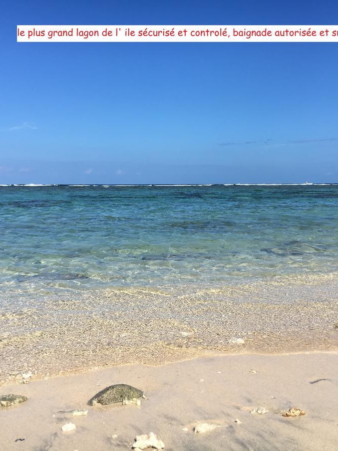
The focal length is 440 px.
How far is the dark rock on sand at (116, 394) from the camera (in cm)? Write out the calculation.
Edge pixels: (88, 400), (144, 395)
Physical span ≈ 36.8 cm
Span in the image = sqrt((144 - 88)^2 + (400 - 395)^2) = 56 px
Depth = focal length * physical span / span in the image = 440 * 36.8 / 56 = 289.1 cm
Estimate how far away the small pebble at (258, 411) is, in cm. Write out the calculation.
Edge pixels: (250, 411), (268, 411)
Physical span ≈ 11.3 cm
Span in the image = 268 - 250 = 18 px
Depth = focal length * physical span / span in the image = 440 * 11.3 / 18 = 276.2 cm
